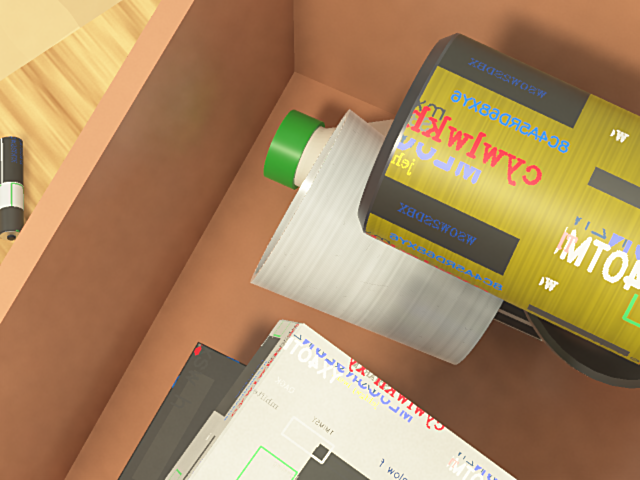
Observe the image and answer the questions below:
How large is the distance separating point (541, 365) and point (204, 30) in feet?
0.671

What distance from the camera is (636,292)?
0.596 m

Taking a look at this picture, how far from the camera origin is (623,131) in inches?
23.88

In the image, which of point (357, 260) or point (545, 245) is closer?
point (545, 245)

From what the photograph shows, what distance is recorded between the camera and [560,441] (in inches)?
29.61

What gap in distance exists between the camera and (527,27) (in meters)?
0.703

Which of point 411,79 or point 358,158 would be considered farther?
point 411,79

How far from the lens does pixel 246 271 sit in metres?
0.781

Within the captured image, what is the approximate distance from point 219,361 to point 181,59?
11.7cm

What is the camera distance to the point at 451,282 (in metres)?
0.675

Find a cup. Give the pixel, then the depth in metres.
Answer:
(363, 265), 0.671 metres

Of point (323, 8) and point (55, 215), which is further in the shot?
point (323, 8)

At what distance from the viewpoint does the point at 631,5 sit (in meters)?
0.659

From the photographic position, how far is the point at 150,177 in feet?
2.233

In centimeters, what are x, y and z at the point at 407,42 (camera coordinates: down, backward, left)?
(-7.8, -75.3, -3.5)

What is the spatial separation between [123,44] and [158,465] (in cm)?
22.0

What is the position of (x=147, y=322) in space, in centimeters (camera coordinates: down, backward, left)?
(3.3, -76.4, 6.9)

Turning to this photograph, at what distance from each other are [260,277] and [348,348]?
9.5 cm
